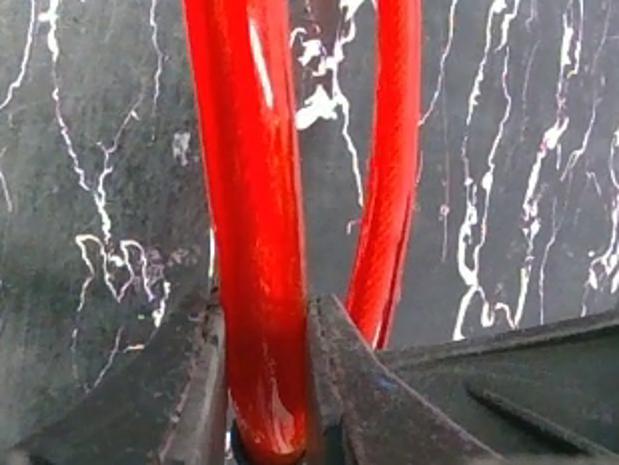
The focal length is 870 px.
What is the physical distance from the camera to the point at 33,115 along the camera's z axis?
0.596ft

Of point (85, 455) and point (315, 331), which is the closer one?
point (85, 455)

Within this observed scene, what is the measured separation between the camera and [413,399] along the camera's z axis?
0.096m

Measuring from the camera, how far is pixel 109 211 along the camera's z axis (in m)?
0.202

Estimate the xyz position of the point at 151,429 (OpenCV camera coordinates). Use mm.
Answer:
(-16, 19, 86)

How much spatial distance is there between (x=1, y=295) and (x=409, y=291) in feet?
0.537

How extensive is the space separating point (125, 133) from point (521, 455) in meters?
0.114

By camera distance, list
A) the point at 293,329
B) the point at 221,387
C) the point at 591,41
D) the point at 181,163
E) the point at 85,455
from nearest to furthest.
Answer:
the point at 85,455
the point at 221,387
the point at 293,329
the point at 181,163
the point at 591,41

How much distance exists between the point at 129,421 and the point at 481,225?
271 mm

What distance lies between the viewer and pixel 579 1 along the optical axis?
14.82 inches

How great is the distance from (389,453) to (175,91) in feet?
0.486

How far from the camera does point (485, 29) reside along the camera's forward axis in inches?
12.59

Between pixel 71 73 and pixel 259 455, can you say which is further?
pixel 71 73

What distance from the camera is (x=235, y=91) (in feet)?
0.391

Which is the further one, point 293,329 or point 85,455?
point 293,329

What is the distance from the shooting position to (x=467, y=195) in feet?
1.090

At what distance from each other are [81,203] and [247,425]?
7.8cm

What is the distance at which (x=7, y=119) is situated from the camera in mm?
177

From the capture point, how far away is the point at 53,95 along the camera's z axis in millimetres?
184

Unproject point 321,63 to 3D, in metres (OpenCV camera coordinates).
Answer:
(0.003, -0.049, 0.251)

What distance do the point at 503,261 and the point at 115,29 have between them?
220 mm

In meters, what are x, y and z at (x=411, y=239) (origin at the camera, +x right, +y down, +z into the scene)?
(0.036, 0.002, 0.307)

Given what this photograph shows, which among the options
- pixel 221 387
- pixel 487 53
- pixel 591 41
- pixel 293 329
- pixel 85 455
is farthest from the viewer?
pixel 591 41
